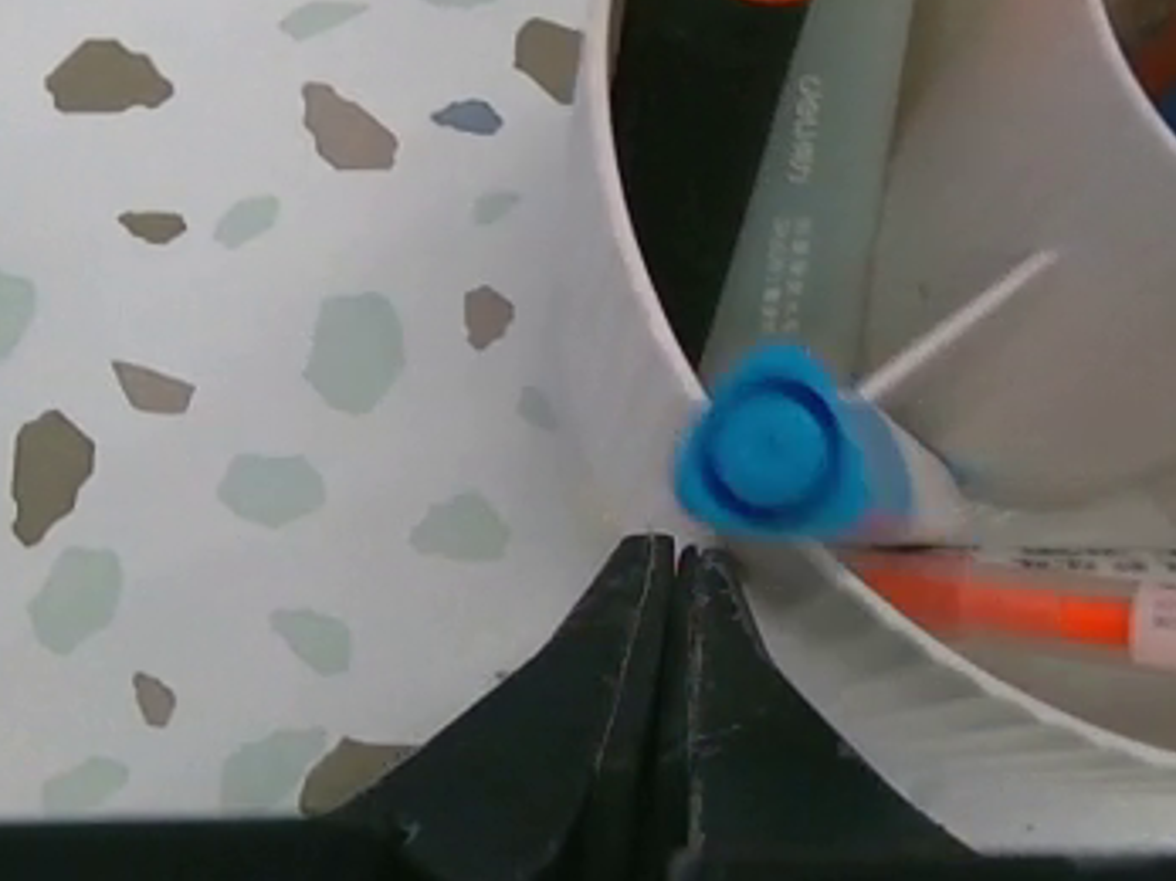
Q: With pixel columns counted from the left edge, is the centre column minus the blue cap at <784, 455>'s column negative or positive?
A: Negative
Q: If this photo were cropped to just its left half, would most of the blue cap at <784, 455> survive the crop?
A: No
